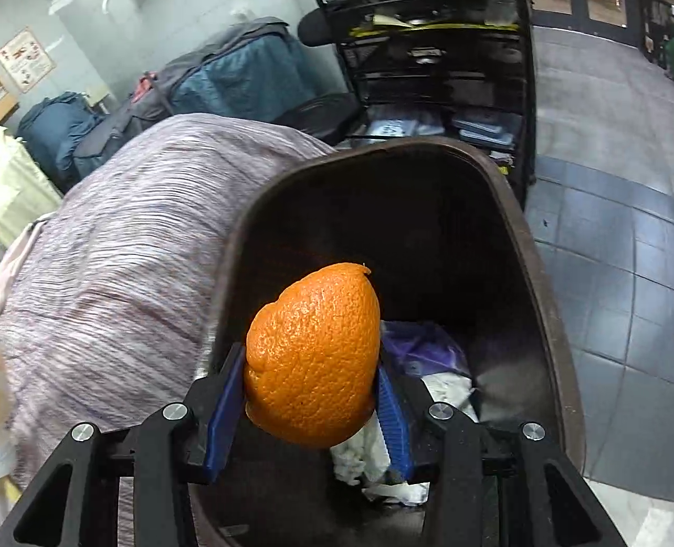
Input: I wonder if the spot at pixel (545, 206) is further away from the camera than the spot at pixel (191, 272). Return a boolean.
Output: true
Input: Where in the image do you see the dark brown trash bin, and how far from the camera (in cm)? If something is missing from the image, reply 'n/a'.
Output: (554, 352), 12.7 cm
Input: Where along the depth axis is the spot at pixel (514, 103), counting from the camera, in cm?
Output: ~43.3 cm
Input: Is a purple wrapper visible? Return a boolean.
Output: true
